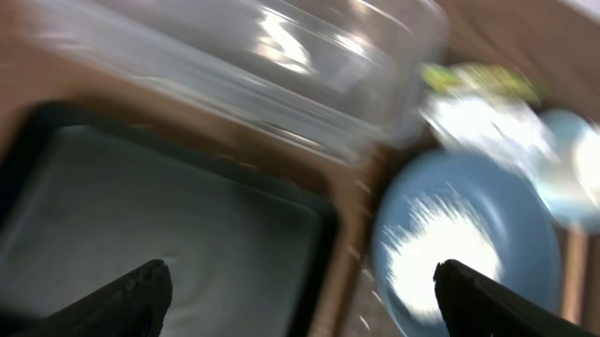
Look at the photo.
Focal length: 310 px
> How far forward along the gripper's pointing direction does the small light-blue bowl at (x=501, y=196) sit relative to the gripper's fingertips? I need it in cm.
20.7 centimeters.
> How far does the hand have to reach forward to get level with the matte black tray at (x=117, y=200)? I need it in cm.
15.6 centimeters.
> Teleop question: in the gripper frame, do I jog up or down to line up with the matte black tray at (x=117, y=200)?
Down.
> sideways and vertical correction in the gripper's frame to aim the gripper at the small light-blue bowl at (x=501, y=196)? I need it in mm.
Right by 213 millimeters and down by 96 millimeters.
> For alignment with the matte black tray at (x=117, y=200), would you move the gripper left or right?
Left.
